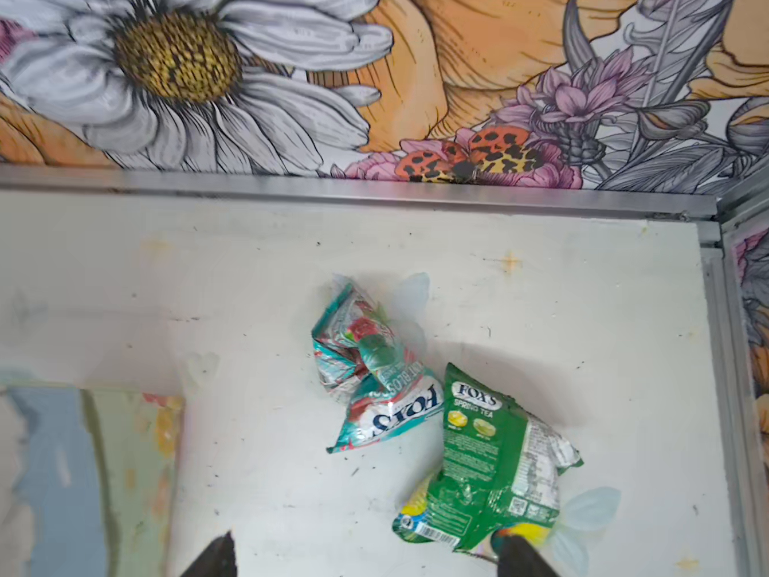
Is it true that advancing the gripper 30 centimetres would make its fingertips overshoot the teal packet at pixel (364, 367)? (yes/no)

Yes.

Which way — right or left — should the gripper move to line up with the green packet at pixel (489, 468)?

Right.

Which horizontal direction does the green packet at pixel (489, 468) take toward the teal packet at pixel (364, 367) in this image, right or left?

Left.

